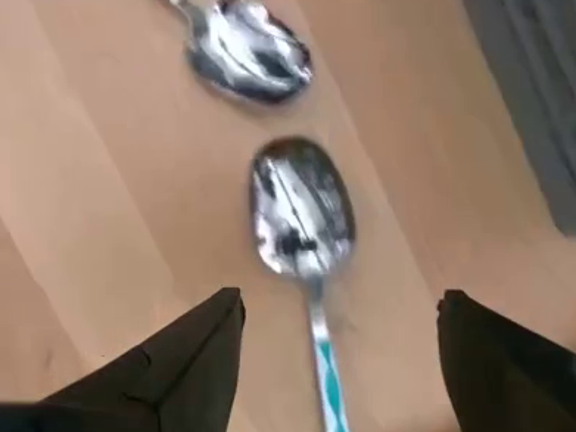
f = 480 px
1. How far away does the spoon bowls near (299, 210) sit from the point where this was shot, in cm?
19.4 cm
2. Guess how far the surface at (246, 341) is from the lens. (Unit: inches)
7.9 in
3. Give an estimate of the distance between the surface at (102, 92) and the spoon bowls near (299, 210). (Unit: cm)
9.0 cm
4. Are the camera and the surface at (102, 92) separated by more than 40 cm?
No
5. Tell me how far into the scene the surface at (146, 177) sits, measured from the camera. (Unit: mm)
190 mm
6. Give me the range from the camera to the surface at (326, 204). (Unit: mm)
196 mm
